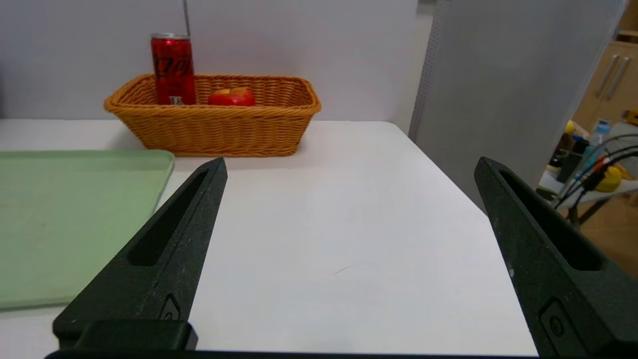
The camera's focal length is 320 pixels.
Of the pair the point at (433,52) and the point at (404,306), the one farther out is the point at (433,52).
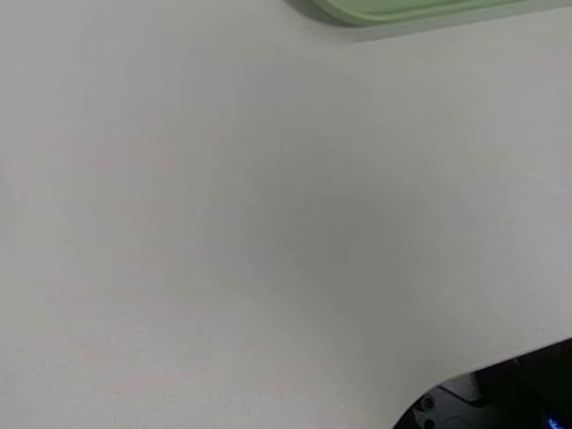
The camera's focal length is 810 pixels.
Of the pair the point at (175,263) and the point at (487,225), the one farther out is the point at (487,225).
